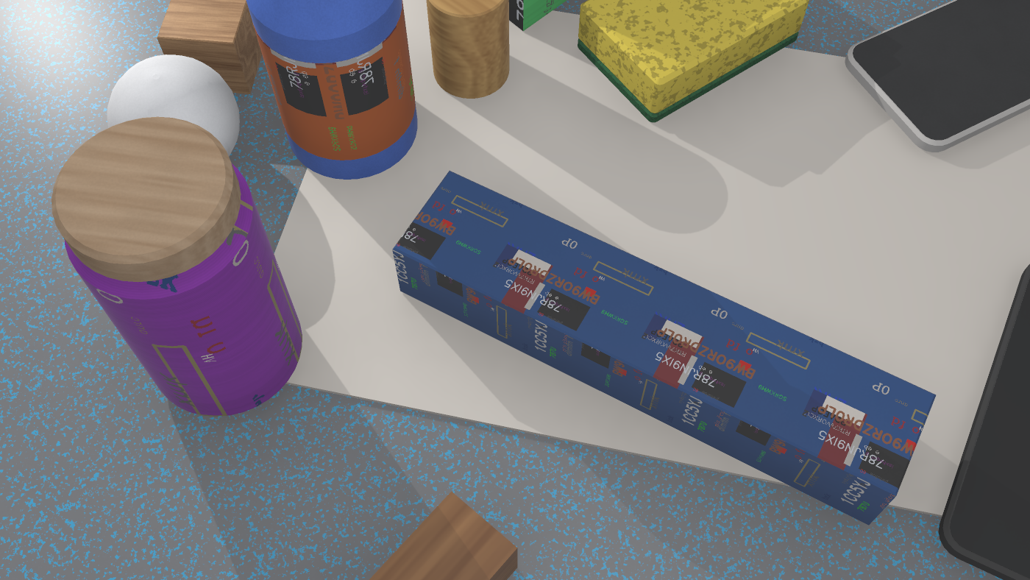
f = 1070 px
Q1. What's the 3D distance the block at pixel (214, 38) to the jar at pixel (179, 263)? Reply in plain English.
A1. The distance is about 191 mm.

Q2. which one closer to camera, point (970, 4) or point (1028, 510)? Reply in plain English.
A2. It looks like point (1028, 510) is nearer.

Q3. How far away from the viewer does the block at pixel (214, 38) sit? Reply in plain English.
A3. Roughly 493 mm.

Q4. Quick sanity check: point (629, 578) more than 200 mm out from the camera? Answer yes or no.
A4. yes

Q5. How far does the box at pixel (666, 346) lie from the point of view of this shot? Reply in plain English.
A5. About 413 mm.

